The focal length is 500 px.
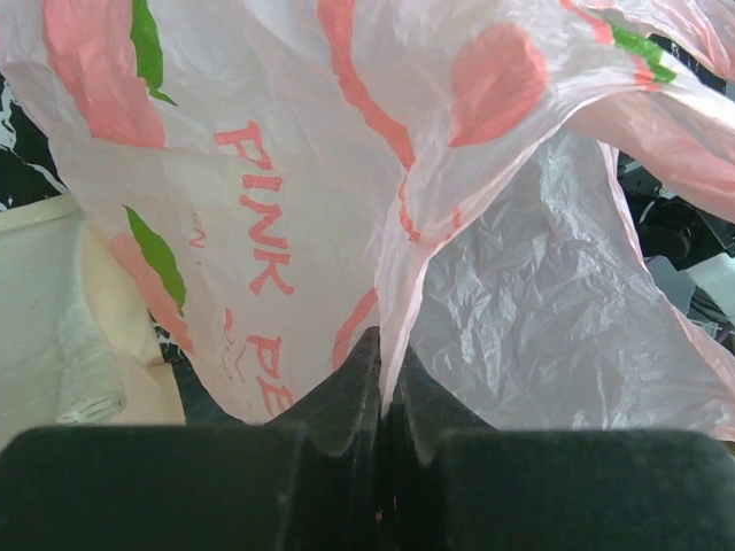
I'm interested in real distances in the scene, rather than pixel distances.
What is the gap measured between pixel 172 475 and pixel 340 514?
2.8 cm

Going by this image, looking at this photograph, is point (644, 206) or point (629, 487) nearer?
point (629, 487)

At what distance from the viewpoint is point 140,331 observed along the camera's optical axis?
1.127 feet

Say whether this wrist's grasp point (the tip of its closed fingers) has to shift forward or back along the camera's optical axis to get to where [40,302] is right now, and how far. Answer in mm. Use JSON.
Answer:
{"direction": "forward", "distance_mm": 43}

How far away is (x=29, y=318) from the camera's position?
7.17 inches

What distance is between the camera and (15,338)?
0.558 ft

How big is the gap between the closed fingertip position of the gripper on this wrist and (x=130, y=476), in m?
0.12

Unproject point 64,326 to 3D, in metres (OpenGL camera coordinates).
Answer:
(-0.089, -0.015, -0.151)

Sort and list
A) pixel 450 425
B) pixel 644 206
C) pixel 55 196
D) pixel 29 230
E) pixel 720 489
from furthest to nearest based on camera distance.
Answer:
pixel 644 206, pixel 55 196, pixel 29 230, pixel 450 425, pixel 720 489

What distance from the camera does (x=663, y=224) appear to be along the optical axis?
493mm

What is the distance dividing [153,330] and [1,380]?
8.69 inches

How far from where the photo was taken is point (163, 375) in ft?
1.24

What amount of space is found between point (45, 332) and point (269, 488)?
0.548 ft

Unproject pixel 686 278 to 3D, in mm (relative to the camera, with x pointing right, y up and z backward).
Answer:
(499, -4, -746)

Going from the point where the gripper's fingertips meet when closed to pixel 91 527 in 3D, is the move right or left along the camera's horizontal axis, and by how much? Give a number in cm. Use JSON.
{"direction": "left", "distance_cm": 2.2}

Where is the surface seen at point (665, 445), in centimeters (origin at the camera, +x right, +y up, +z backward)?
(2.0, -1.1, -3.1)

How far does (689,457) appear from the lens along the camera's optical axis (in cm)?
3.1

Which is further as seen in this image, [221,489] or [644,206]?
[644,206]

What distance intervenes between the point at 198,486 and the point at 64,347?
0.455 ft

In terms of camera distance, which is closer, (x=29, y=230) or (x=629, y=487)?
(x=629, y=487)

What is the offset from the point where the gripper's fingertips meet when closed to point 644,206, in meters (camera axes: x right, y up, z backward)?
(0.297, 0.095, -0.374)

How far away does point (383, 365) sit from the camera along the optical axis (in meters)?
0.11

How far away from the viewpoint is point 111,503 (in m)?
0.03

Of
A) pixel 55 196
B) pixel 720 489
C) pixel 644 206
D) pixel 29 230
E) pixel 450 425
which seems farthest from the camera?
pixel 644 206

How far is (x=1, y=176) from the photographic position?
0.963ft

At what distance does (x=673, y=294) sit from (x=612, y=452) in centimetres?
85.0
